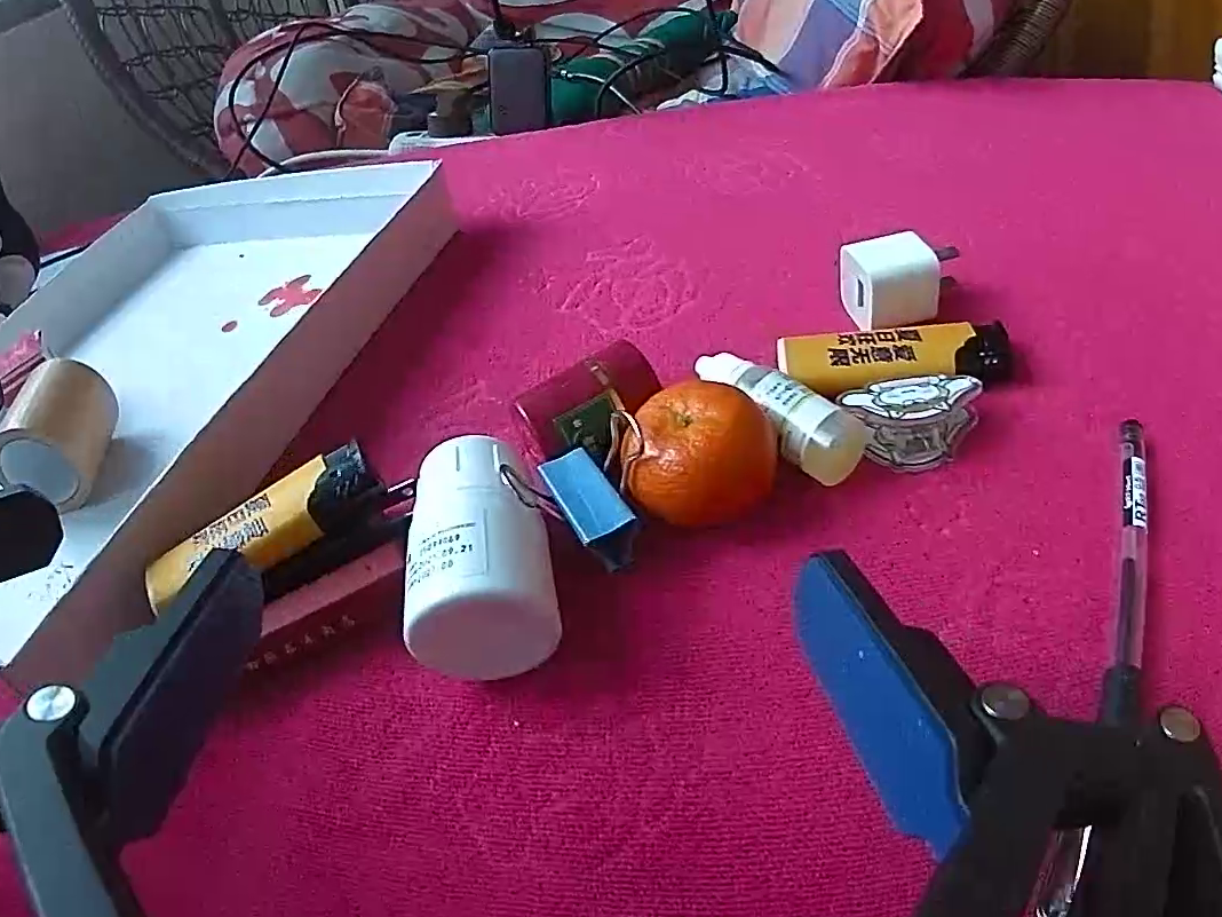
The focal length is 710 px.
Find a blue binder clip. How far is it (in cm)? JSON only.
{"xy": [593, 504], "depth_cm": 17.7}
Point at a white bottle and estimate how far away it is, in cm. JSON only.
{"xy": [478, 567], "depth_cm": 14.9}
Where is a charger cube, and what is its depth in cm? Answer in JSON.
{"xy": [890, 275], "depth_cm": 20.9}
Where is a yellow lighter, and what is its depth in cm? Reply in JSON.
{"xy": [261, 521], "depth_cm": 18.1}
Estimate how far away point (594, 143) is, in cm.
41.5
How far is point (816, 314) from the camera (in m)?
0.240
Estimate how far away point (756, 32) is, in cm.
55.8
